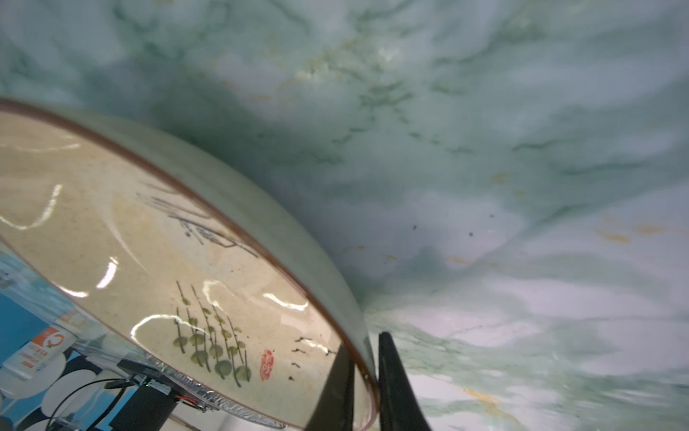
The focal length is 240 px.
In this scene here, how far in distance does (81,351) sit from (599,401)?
78.4cm

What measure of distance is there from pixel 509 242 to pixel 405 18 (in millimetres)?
64

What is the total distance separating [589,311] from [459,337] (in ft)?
0.159

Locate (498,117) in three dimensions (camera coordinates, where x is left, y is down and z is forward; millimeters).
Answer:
(-32, -20, 57)

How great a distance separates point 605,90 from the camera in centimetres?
4.9

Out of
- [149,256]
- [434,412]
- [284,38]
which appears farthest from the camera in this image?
[434,412]

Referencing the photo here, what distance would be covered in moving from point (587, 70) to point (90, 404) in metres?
0.828

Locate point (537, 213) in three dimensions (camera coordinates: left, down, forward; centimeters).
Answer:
(-4.8, 0.1, 6.7)

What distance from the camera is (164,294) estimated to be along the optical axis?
0.471 ft

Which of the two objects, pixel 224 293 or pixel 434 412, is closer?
pixel 224 293

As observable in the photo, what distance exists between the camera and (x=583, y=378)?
102mm

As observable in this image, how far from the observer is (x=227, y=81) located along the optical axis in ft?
0.229

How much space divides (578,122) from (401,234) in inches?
2.10

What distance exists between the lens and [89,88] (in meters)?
0.086

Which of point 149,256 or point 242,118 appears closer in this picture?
point 242,118

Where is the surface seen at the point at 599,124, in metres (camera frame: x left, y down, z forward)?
(-0.051, -0.017, 0.052)

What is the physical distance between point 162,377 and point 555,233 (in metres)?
0.546

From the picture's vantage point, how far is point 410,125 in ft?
0.207

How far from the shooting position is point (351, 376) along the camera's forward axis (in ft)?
0.228

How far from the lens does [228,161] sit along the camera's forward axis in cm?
8.7

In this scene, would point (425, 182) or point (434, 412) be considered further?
point (434, 412)

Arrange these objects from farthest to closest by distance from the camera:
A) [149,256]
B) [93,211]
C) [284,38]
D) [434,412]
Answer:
[434,412] → [149,256] → [93,211] → [284,38]

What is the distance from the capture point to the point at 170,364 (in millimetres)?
149
